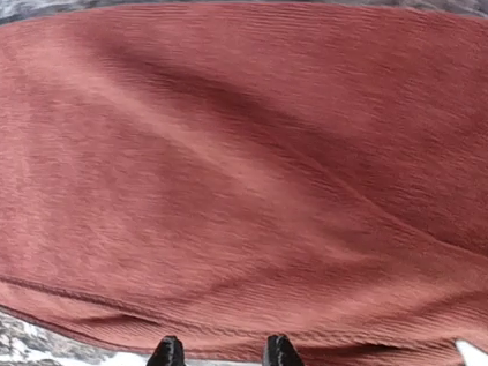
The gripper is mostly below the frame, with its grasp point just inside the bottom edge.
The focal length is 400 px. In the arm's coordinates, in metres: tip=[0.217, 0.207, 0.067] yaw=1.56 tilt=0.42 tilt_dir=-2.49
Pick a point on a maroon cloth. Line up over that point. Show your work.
Maroon cloth: pixel (360, 183)
Where the gripper would land: (261, 270)
Offset right in the image ≈ 0.035 m
Offset up in the image ≈ 0.036 m
Image right, in the arm's axes = (cos(yaw), sin(yaw)) = (cos(1.56), sin(1.56)) = (0.011, 1.000)
Image up, in the arm's axes = (-sin(yaw), cos(yaw)) = (-1.000, 0.011)
Move = offset right × image right + offset up × image up = 0.035 × (0.011, 1.000) + 0.036 × (-1.000, 0.011) = (-0.036, 0.035) m
Target = tip + move = (0.217, 0.207) + (-0.036, 0.035) = (0.181, 0.242) m
Length of the move = √((-0.036)² + 0.035²) = 0.050 m
Lined up before moving (within 0.02 m)? 0.050 ≥ 0.02, so no
